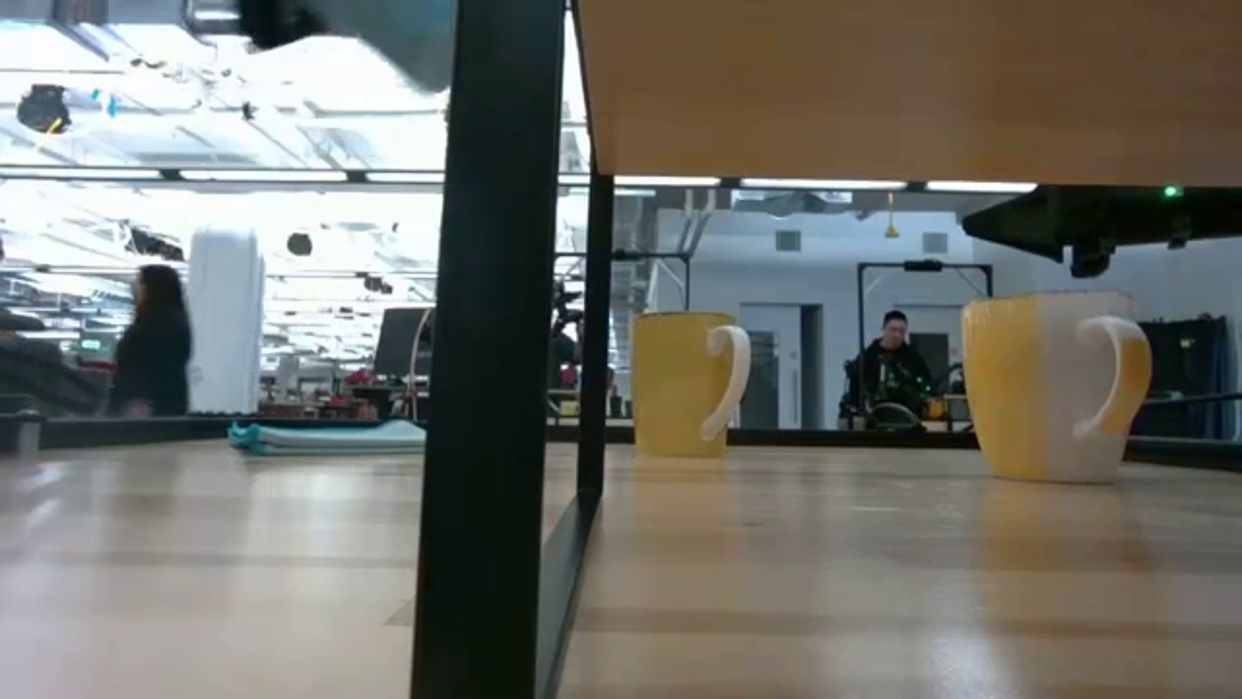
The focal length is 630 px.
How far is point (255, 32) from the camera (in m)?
0.391
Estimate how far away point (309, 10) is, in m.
0.428
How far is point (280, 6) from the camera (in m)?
0.405
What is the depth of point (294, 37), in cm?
41.7
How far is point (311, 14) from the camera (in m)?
0.427
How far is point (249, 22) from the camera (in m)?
0.387
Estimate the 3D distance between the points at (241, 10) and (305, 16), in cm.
4.8
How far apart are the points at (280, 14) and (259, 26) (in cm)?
2.8
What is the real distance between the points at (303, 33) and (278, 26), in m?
0.015
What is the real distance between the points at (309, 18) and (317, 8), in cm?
1.0
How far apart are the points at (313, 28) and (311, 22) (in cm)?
0.5
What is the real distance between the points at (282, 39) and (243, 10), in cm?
3.1
